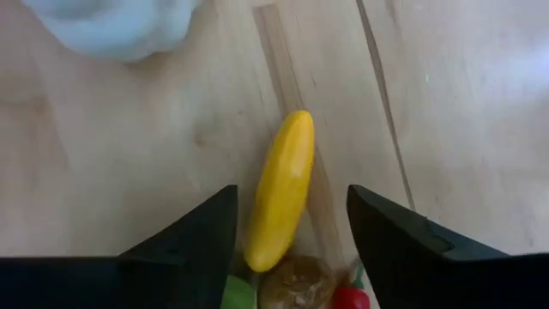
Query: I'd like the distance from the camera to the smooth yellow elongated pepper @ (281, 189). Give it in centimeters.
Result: 10.0
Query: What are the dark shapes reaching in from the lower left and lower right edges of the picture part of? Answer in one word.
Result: Gripper
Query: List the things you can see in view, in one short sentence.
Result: I can see a long yellow item, a round brown item, part of a green item, a small red item with a green stem, a pale lumpy item, and my black gripper fingers over a wooden surface.
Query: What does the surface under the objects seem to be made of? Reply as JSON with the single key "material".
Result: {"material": "wood"}
